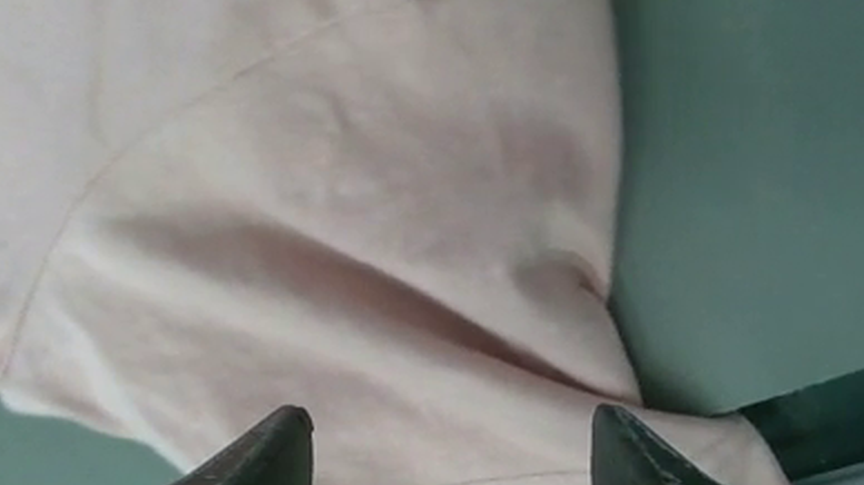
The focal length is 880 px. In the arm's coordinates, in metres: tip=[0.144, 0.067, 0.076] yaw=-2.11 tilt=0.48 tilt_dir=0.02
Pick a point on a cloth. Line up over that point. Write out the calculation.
Cloth: at (188, 83)
Going straight down, the gripper lands at: (525, 275)
Gap right in the picture ≈ -0.080 m
Gap up in the picture ≈ 0.041 m
Picture right, in the arm's axes = (cos(yaw), sin(yaw)) = (cos(-2.11), sin(-2.11)) = (-0.513, -0.858)
Picture up, in the arm's axes = (-sin(yaw), cos(yaw)) = (0.858, -0.513)
Move = gap right × picture right + gap up × picture up = -0.080 × (-0.513, -0.858) + 0.041 × (0.858, -0.513) = (0.076, 0.048) m
New position = tip + move = (0.144, 0.067) + (0.076, 0.048) = (0.220, 0.115) m
Distance to move = √(0.076² + 0.048²) = 0.090 m
Lined up before moving (within 0.02 m)? 0.090 ≥ 0.02, so no
